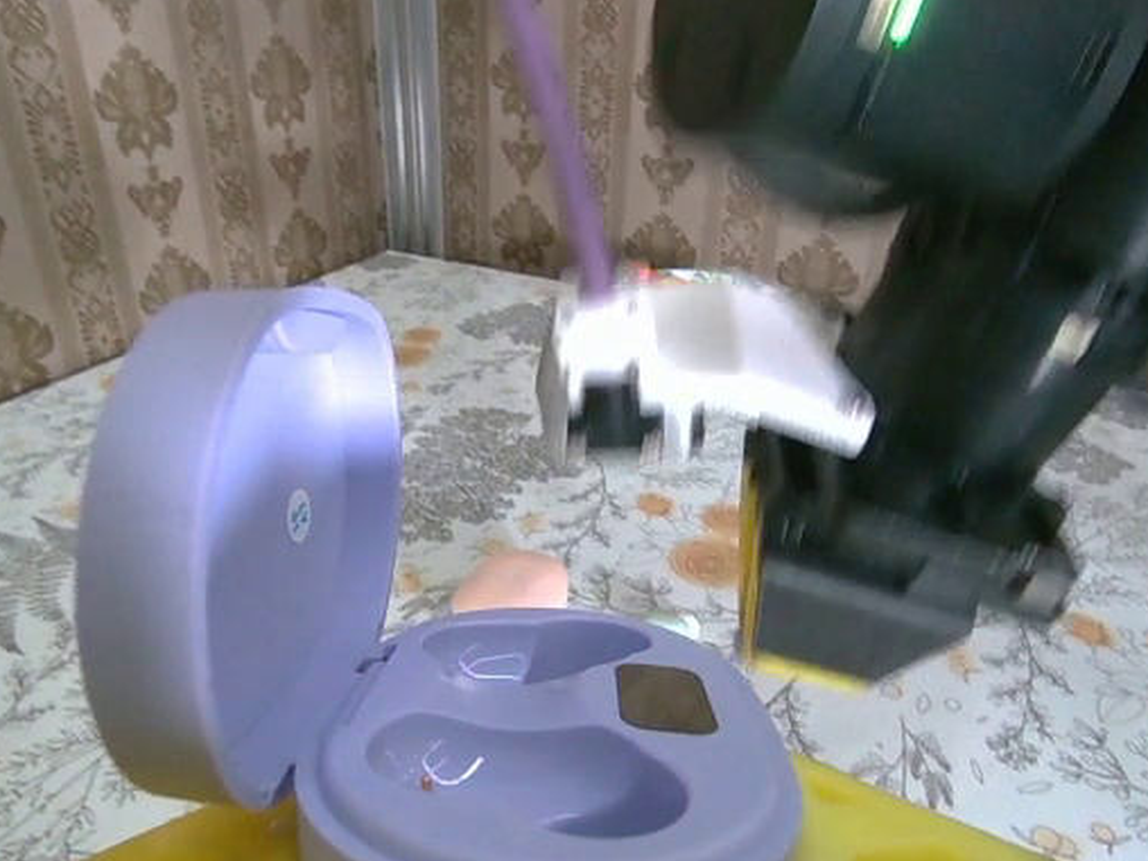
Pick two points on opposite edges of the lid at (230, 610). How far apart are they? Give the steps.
Actual span ≈ 3.5 cm
Opposite edges: (212, 801), (262, 293)
Span in pixels = sqrt((262 - 212)^2 + (801 - 293)^2) = 510 px
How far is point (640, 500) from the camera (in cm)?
46.7
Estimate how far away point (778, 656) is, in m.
0.24
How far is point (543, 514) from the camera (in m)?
0.45
